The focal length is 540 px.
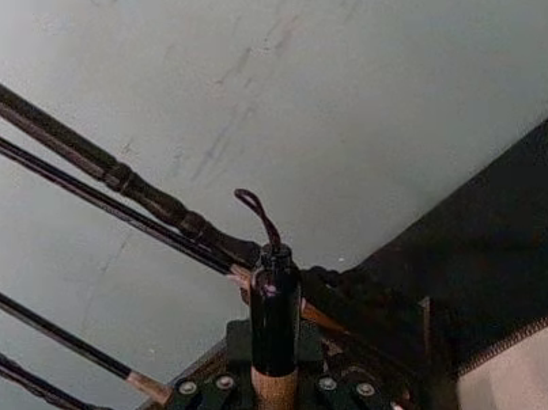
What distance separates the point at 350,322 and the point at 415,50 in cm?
18.1

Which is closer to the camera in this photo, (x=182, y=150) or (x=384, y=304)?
(x=384, y=304)

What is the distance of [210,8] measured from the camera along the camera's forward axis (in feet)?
1.136

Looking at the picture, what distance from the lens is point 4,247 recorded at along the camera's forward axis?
0.573 metres

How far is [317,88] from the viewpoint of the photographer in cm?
37.1

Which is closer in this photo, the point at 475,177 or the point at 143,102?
the point at 475,177

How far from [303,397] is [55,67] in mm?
351

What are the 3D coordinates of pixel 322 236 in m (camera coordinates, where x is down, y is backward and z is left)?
(0.027, -0.464, -0.041)

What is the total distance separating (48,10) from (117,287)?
309 millimetres

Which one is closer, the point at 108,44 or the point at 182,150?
the point at 108,44

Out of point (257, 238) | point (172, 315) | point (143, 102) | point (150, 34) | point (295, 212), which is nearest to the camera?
point (150, 34)

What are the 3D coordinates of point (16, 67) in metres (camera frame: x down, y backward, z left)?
(-0.110, -0.408, 0.204)

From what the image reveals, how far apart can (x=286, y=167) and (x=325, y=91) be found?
0.076 m

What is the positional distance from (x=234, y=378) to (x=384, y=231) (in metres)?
0.321

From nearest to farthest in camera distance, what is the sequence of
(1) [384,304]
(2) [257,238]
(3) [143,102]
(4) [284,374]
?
(4) [284,374]
(1) [384,304]
(3) [143,102]
(2) [257,238]

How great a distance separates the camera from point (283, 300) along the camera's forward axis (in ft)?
0.433

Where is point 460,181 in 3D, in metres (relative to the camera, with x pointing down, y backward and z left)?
(-0.018, -0.397, -0.136)

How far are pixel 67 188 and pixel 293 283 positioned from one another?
14.2 cm

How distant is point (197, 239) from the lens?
0.247 m

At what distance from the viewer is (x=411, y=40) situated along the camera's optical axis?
0.335 meters

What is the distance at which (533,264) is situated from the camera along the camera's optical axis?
0.923 ft

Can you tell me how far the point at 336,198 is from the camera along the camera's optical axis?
43.3cm

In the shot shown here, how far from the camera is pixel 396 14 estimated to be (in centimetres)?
32.7
